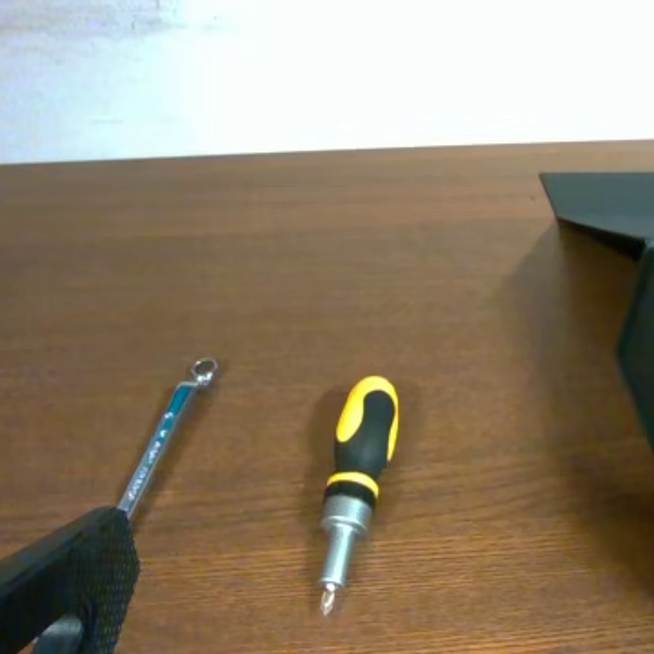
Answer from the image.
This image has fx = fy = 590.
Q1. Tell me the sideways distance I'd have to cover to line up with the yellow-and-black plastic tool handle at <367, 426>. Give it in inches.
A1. Just about 0.9 in to the left.

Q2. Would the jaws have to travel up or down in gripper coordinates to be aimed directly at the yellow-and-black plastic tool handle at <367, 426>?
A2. Move the gripper down.

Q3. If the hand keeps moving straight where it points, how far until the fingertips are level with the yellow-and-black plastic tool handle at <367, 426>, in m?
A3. Around 0.166 m forward.

